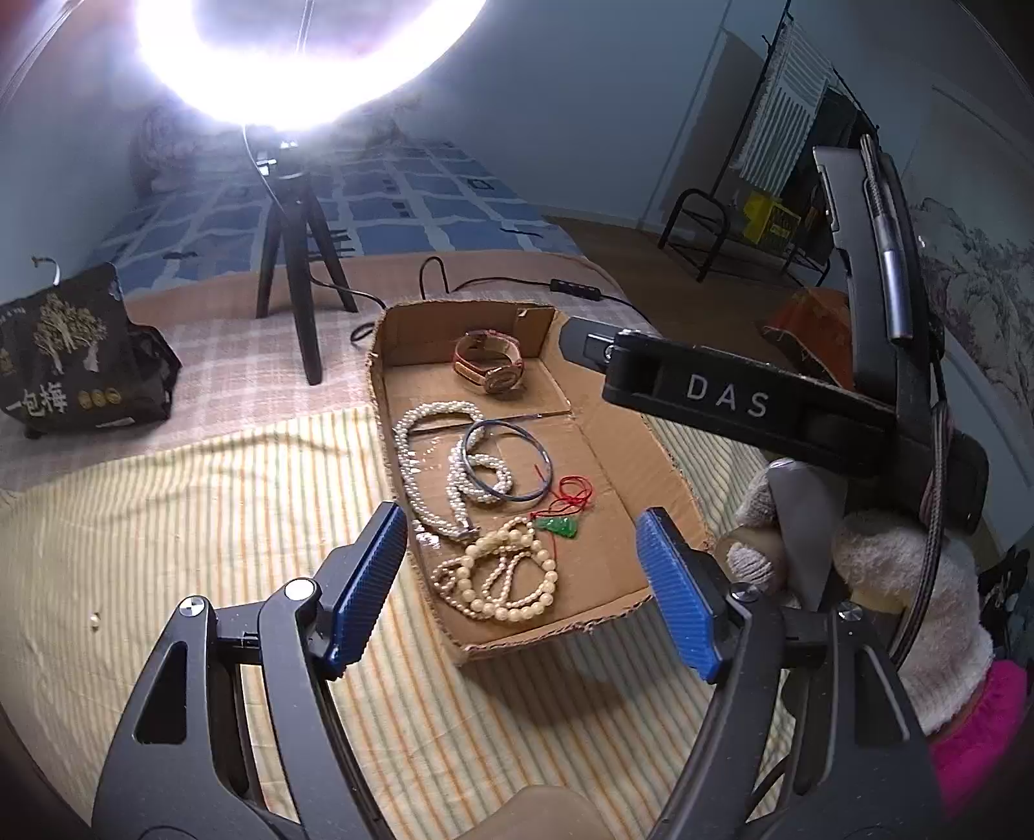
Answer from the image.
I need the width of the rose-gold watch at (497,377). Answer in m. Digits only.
0.066
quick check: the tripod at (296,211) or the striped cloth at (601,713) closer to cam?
striped cloth
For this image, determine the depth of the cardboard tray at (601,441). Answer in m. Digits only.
0.319
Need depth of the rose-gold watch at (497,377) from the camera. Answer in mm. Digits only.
328
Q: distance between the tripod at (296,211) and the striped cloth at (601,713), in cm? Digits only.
41.6
